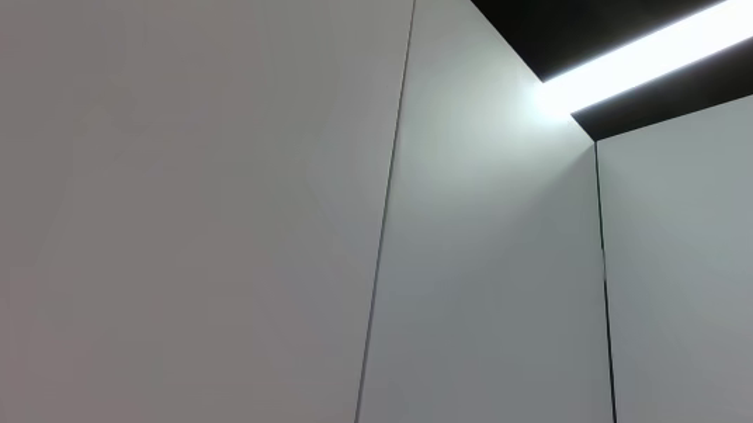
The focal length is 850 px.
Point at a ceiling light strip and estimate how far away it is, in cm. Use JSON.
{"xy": [714, 28], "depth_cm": 278.0}
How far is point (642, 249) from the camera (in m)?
1.079
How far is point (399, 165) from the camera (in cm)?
74.4
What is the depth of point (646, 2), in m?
3.150
